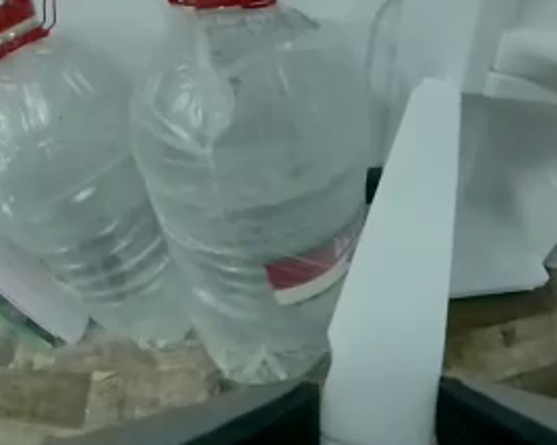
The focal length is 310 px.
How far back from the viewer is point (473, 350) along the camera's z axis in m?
0.41

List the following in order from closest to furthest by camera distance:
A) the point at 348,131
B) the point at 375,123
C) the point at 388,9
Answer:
1. the point at 348,131
2. the point at 388,9
3. the point at 375,123

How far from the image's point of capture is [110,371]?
515 mm

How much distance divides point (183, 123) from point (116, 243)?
8.78 inches

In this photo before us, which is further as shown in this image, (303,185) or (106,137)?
(106,137)

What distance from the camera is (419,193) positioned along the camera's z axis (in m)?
0.13

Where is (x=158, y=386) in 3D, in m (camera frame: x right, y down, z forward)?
(-0.207, 0.258, 0.486)

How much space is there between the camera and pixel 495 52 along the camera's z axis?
0.640ft

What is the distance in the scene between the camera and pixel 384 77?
0.48 meters

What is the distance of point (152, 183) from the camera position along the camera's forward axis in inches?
11.55

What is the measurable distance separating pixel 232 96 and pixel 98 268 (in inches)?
12.07

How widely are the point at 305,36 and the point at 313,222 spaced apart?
0.545ft

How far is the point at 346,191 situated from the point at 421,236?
19.5cm

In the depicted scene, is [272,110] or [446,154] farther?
[272,110]

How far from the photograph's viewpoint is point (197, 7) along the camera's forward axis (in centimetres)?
23.3

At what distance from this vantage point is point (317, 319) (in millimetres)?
424

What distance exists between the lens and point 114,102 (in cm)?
32.9

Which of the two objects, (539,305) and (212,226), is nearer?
(212,226)

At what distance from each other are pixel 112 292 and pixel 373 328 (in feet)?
1.41

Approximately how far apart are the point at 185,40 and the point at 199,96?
55 millimetres

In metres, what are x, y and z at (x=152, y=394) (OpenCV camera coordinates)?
(-0.216, 0.268, 0.477)

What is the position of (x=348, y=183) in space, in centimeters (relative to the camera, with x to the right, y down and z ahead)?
(6.9, -4.0, 30.7)

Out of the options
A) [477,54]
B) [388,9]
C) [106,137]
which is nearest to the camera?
[477,54]
